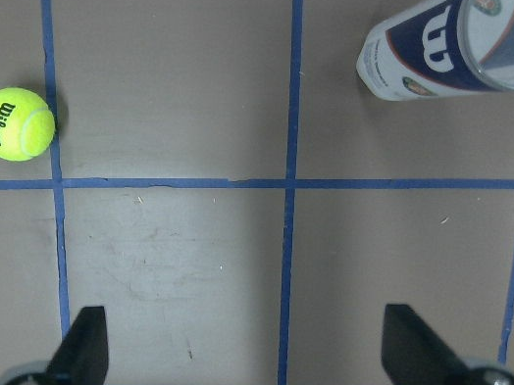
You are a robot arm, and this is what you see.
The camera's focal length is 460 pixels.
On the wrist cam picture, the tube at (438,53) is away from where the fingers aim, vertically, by 10.4 cm up.
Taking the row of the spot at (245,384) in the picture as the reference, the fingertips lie above it.
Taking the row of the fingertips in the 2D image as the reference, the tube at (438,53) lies above it.
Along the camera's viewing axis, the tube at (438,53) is 28.9 cm out.
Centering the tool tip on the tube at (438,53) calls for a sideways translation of 12.9 cm to the right.
